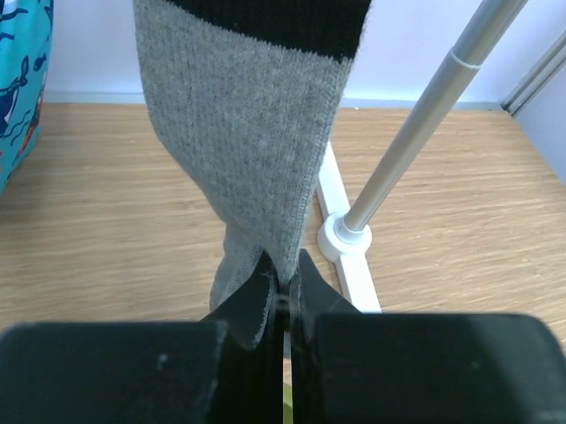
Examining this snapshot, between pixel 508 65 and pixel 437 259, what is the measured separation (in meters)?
0.437

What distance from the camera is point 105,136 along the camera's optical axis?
468 mm

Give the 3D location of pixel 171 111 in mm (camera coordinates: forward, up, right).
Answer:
(117, 30, -33)

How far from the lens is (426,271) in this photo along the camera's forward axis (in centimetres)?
47.0

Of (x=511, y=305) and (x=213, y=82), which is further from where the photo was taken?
(x=511, y=305)

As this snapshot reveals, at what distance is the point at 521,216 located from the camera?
57.3 centimetres

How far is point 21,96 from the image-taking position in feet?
0.919

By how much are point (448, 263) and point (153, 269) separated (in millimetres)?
345

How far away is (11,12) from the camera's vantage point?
0.757ft

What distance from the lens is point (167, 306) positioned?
0.373m

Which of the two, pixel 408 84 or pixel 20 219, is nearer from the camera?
pixel 20 219

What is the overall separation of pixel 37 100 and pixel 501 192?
60.2cm

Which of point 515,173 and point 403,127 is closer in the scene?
point 403,127

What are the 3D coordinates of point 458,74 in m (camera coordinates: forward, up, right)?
(0.258, 0.092, 0.116)

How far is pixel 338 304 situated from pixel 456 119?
2.235ft

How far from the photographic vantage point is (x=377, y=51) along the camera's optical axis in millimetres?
592

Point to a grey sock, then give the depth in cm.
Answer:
(245,117), 9.6 cm

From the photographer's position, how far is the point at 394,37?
0.579m
